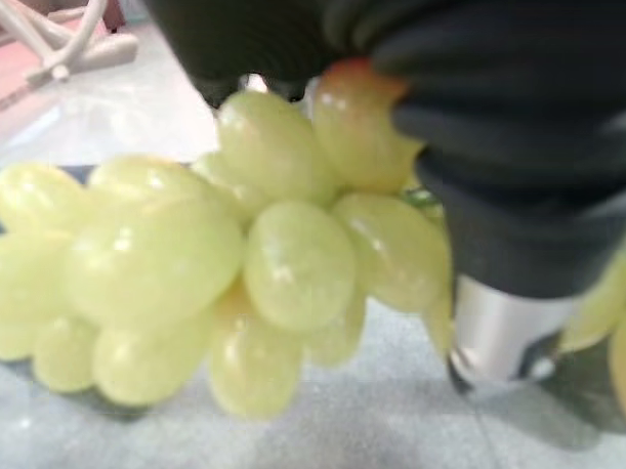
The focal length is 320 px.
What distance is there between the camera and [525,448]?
1.289 ft

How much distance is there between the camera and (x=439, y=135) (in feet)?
0.16

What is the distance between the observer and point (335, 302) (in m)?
0.09

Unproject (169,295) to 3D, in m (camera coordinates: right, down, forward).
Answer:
(-0.036, 0.016, 0.082)

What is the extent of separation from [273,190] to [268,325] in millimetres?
39

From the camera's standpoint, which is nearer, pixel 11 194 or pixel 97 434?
pixel 11 194

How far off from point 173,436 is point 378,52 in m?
0.53

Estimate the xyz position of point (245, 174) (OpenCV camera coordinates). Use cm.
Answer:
(-1.9, -1.7, 9.3)

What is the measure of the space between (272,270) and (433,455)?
45.2 centimetres

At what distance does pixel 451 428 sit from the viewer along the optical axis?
16.46 inches

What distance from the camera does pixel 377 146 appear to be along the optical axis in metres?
0.08

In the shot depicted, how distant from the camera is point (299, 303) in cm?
7.9

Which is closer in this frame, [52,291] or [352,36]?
[352,36]

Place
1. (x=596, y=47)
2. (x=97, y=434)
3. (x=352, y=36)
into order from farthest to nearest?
(x=97, y=434) > (x=352, y=36) > (x=596, y=47)

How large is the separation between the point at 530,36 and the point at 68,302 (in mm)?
111

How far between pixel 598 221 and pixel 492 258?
15 mm

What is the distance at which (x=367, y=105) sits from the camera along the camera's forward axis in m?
0.07

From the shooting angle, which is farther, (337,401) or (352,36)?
(337,401)

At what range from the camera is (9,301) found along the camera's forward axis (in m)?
0.08

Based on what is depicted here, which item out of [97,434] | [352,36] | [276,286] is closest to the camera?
[352,36]

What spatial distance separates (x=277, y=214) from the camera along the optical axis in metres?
0.08

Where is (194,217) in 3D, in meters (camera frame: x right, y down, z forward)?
(-0.028, -0.004, 0.078)
